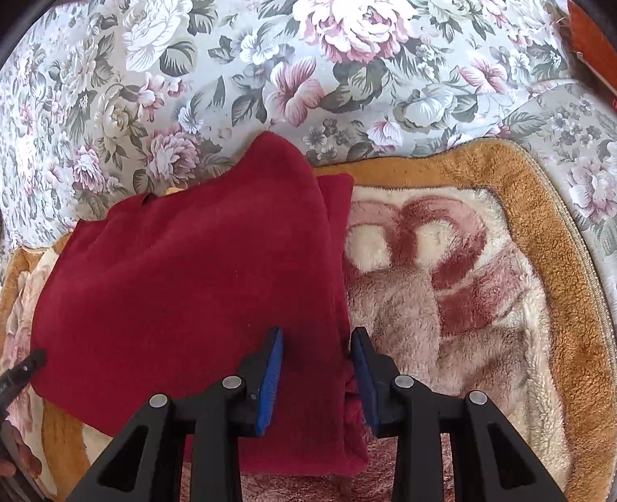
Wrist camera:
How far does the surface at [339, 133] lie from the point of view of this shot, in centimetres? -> 23.0
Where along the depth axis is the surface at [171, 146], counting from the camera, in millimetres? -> 233
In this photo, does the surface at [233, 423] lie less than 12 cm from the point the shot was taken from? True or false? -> true
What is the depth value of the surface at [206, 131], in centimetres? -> 22.6
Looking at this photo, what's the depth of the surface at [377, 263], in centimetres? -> 16.3
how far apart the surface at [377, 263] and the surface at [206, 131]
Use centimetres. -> 21.4
